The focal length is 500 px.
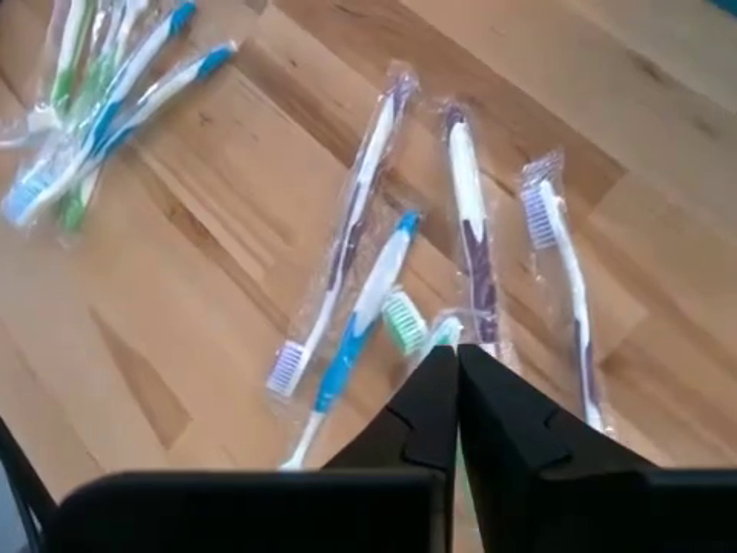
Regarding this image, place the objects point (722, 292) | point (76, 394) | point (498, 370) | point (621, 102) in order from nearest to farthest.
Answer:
point (498, 370)
point (722, 292)
point (621, 102)
point (76, 394)

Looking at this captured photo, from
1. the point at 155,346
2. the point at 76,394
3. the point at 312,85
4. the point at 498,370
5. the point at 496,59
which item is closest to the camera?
the point at 498,370

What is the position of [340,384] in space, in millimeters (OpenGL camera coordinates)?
(-14, -58, -269)

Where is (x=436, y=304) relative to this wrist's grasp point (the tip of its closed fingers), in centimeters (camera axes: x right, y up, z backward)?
(1.4, 0.4, -14.3)

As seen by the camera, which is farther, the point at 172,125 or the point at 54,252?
the point at 54,252

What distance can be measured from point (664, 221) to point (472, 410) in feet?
0.57

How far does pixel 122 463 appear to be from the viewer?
339mm

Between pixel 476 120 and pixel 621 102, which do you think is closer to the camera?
pixel 621 102

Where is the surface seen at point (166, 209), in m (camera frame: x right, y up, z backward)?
(-0.128, 0.043, -0.332)

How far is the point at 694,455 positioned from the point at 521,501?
0.19 metres

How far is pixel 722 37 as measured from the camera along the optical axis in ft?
0.66

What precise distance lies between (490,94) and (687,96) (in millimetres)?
88

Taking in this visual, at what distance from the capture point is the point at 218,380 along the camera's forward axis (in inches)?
12.12

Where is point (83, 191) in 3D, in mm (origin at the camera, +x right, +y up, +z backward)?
(-194, 59, -359)

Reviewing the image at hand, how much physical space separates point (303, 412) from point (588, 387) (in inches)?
5.99

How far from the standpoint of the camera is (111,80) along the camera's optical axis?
34.3 centimetres

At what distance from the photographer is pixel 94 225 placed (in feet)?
1.18

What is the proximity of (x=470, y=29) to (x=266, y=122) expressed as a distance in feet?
0.42

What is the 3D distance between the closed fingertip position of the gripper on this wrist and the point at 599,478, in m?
0.07

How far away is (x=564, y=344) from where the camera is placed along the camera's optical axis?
0.22 metres

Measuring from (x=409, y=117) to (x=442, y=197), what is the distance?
4.8cm

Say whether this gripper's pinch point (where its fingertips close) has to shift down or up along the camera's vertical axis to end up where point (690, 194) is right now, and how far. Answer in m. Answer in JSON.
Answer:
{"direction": "up", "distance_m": 0.054}

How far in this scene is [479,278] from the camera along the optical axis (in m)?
0.24

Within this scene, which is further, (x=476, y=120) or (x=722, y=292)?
(x=476, y=120)

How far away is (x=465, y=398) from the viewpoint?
0.278 ft

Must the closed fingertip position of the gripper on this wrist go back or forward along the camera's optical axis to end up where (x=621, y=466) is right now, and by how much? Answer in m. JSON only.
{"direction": "back", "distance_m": 0.053}

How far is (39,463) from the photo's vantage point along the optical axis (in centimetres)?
37.3
